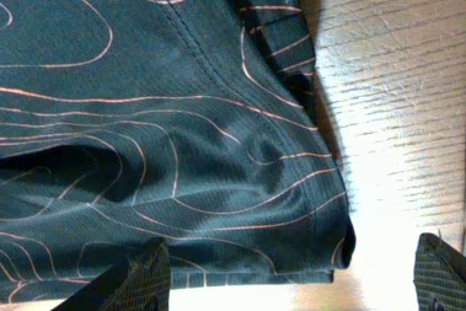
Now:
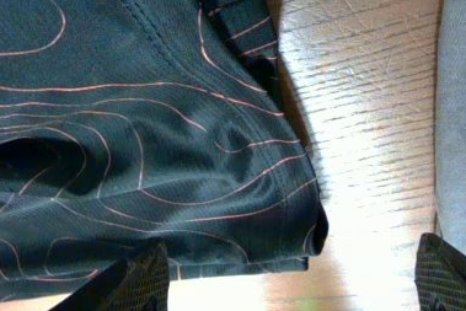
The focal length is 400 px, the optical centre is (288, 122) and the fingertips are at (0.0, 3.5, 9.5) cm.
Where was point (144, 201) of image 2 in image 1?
[174, 209]
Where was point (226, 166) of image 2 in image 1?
[258, 177]
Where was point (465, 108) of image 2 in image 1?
out of view
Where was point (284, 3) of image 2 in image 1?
[322, 20]
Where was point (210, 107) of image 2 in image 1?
[246, 120]
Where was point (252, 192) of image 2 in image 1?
[281, 203]
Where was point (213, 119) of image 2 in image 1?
[247, 132]
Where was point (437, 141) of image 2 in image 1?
out of view
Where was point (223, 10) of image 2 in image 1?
[264, 28]
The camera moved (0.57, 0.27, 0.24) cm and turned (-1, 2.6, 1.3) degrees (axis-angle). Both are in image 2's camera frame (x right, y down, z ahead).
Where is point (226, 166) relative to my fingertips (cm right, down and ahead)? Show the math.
In image 1: (258, 177)
Lens distortion: small
With the camera's turn undone = (258, 177) rotated by (1, -2.6, -1.3) degrees = (241, 171)
Shift in x = 241 - 226 = 15 px
Pixels from centre = 241 - 288 = -47 px
Depth = (focal length · move right - pixels from centre · move ahead) / shift = (400 · 0.57 - (-47) · 0.24) / 15 = (228 - (-11.28)) / 15 = 239.28 / 15 = 16.0 cm
Right of the camera = (x - centre x) · depth / focal length = (226 - 288) · 16.0 / 400 = -2.5 cm
Down from the camera = (y - centre y) · depth / focal length = (166 - 122) · 16.0 / 400 = 1.8 cm
From the fingertips = (right, down, depth) - fingertips = (-2.5, 1.8, 16.0) - (0.0, 3.5, 9.5) = (-2.5, -1.7, 6.5) cm
Between the fingers? no
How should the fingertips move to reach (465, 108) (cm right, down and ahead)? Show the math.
In image 1: out of view, so can't triangulate
Depth ≈ 14.9 cm
Right of the camera = (x - centre x) · depth / focal length = (465 - 288) · 14.9 / 400 = 6.6 cm
Down from the camera = (y - centre y) · depth / focal length = (108 - 122) · 14.9 / 400 = -0.5 cm
From the fingertips = (right, down, depth) - fingertips = (6.6, -0.5, 14.9) - (0.0, 3.5, 9.5) = (6.6, -4.0, 5.4) cm
Between the fingers? no
